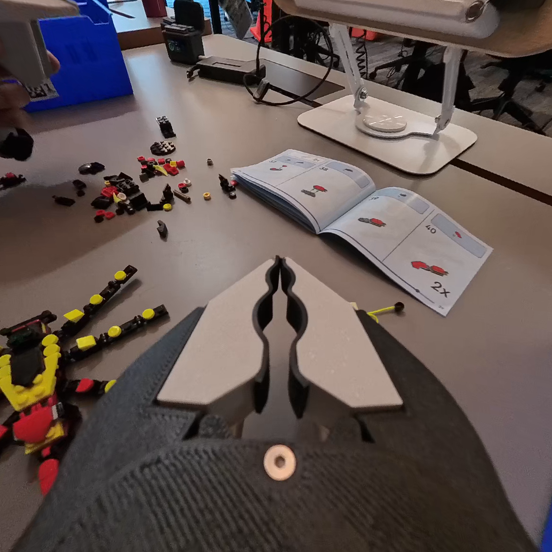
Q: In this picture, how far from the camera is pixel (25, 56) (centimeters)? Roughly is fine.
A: 23 cm
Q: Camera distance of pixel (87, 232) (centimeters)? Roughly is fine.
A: 26 cm
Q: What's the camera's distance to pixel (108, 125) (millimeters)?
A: 408 mm
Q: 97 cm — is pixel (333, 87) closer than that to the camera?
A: Yes
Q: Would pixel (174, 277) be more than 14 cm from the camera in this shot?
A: Yes
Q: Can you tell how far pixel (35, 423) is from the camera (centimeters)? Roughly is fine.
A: 14 cm
